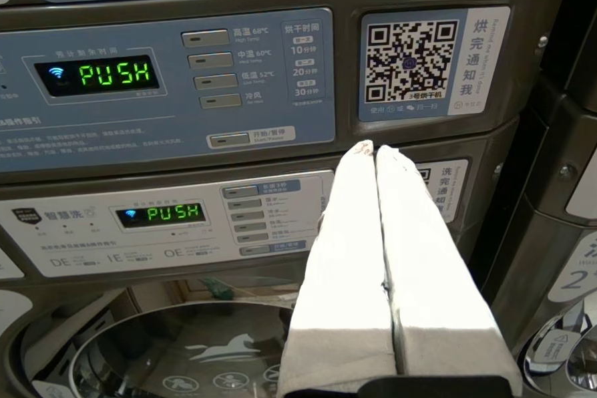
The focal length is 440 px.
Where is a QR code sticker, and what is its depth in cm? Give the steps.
Location: (409, 45)
Edge pixels: (365, 63), (452, 60)
Size in pixels = sqrt((452 - 365)**2 + (63 - 60)**2) = 87 px
Physical size ~ 6.4 cm
Distance from the camera = focal length * physical size / size in pixels = 440 * 6.4 / 87 = 32.4 cm
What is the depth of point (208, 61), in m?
0.28
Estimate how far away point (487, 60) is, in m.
0.32
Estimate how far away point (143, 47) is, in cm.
27.3
